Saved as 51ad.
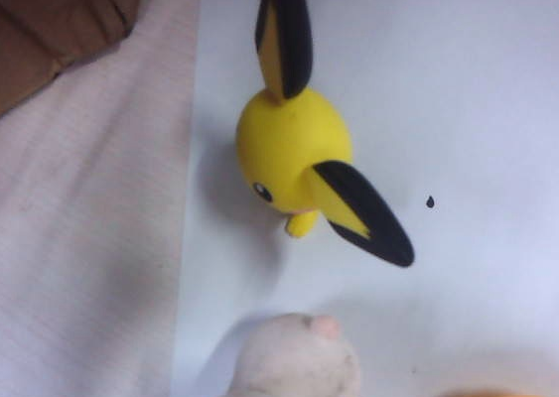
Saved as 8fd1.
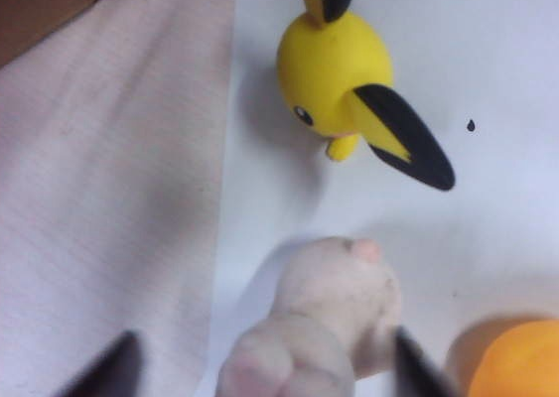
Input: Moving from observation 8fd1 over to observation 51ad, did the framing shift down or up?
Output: up
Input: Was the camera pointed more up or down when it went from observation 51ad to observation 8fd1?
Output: down
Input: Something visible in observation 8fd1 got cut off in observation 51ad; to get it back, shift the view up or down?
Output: down
